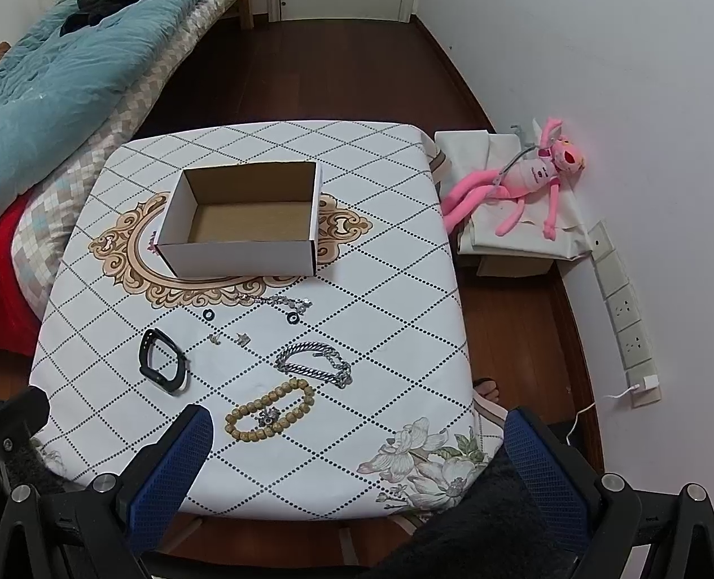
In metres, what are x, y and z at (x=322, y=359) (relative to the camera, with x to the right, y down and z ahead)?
(-0.036, 0.074, 0.361)

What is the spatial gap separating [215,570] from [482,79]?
163.4 centimetres

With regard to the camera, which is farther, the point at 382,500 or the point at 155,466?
the point at 382,500

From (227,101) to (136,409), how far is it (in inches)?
54.36

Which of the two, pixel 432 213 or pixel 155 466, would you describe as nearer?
pixel 155 466

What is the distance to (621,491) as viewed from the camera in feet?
0.179

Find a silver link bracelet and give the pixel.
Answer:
[315, 365]

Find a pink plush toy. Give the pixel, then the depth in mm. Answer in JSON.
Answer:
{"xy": [524, 178], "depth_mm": 794}

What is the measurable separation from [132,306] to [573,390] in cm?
100.1

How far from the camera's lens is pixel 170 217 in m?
0.361

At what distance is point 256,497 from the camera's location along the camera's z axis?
0.288 m

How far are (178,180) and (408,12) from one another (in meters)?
2.315

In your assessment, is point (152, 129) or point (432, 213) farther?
point (152, 129)

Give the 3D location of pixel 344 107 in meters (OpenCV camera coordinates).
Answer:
(-0.053, -0.740, 1.275)

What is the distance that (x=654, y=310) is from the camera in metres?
0.529

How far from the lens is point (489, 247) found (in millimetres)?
752

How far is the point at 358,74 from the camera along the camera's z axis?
1.420m

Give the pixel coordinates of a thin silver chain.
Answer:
(277, 301)

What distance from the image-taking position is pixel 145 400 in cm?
32.1

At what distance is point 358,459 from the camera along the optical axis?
315 millimetres

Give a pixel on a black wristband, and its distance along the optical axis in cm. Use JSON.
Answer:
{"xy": [162, 361], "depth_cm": 34.4}

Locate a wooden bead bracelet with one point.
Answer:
(271, 411)

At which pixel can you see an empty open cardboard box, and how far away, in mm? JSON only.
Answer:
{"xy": [243, 223], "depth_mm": 432}
